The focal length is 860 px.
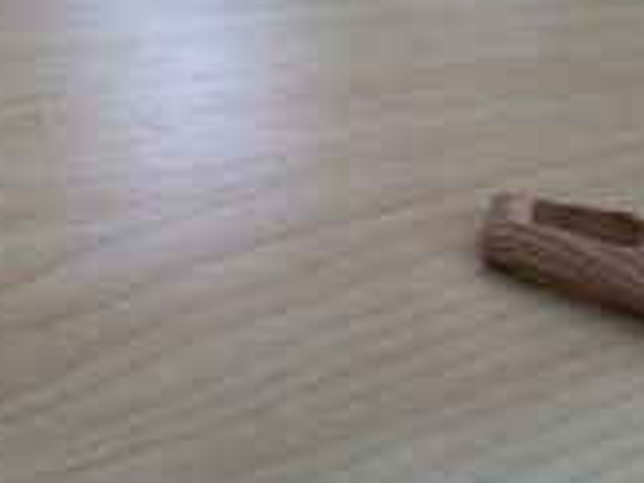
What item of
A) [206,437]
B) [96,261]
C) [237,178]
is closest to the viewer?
[206,437]

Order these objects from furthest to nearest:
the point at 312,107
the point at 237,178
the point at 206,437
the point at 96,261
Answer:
the point at 312,107, the point at 237,178, the point at 96,261, the point at 206,437

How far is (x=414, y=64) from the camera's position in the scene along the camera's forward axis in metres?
0.226

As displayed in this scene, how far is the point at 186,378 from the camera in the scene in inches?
5.73

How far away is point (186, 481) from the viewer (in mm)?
132

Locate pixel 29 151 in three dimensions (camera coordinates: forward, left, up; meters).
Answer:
(0.182, 0.065, 0.020)

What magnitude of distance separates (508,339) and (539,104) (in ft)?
0.259

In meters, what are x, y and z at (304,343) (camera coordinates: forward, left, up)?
(0.155, 0.004, -0.018)

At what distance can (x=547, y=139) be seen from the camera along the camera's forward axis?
0.210 metres

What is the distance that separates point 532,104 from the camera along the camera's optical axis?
220 mm

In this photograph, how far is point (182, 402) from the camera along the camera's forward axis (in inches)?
5.59

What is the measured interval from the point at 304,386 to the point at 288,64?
3.92 inches

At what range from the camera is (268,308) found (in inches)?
6.31

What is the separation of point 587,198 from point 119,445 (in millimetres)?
116

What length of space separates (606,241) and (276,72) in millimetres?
90

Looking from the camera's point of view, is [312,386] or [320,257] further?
[320,257]

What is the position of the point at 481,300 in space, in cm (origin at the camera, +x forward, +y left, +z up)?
(16.9, -2.9, -1.1)

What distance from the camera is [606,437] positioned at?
15.1cm

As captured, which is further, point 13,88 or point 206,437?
point 13,88

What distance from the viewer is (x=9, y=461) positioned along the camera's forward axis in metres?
0.129

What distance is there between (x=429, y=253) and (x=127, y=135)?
0.235 ft
